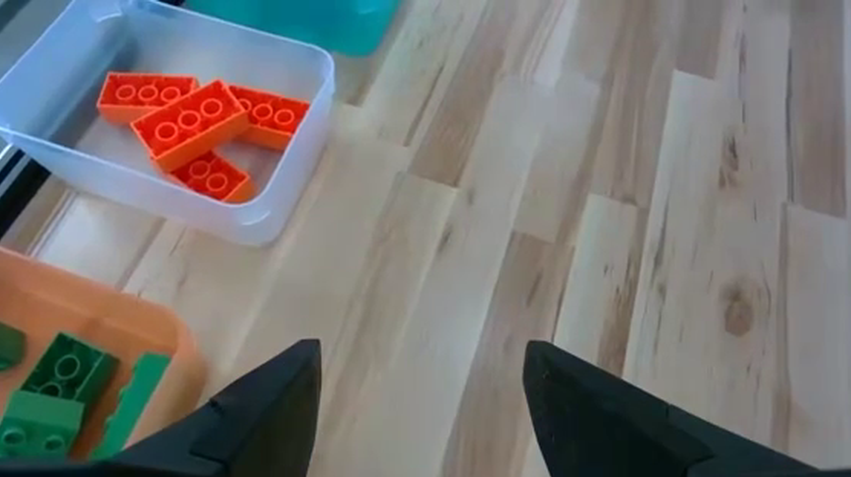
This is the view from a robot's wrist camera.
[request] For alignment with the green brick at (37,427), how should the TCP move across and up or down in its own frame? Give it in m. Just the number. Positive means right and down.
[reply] -0.173, 0.087
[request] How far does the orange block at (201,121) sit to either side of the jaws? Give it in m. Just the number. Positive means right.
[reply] -0.130
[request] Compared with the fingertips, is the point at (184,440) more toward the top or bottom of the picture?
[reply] bottom
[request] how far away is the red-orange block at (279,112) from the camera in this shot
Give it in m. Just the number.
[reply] 0.336
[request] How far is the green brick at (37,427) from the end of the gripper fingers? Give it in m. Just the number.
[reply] 0.215
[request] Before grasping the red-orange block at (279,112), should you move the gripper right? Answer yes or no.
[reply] no
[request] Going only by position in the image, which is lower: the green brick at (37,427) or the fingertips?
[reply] the green brick at (37,427)
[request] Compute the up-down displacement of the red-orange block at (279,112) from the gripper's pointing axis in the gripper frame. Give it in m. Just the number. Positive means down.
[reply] -0.048
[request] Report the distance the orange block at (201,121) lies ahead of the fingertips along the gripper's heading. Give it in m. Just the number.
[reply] 0.235
